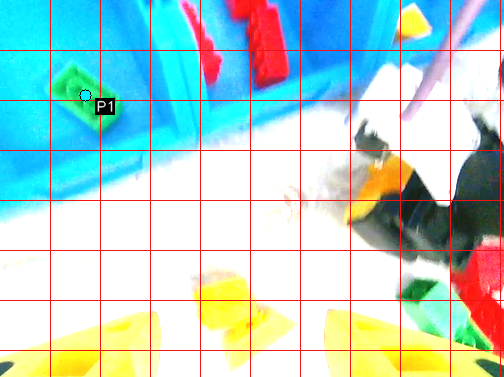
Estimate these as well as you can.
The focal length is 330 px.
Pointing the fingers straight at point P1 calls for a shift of 12.2 centimeters to the left and 3.7 centimeters up.
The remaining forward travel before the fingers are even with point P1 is 19.9 centimeters.
